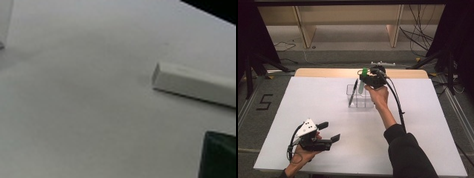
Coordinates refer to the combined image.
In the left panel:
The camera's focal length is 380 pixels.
Tell me the distance from the viewpoint to the short white cylinder located at 207,87.
[a] 19.6 in [b] 13.7 in [c] 28.2 in [d] 40.5 in
b
Tell me the distance from the viewpoint to the point at 221,89.
[a] 2.2 in [b] 13.7 in [c] 7.5 in [d] 4.1 in
b
Tell me the distance from the viewpoint to the point at 74,71.
[a] 13.2 in [b] 8.1 in [c] 4.9 in
a
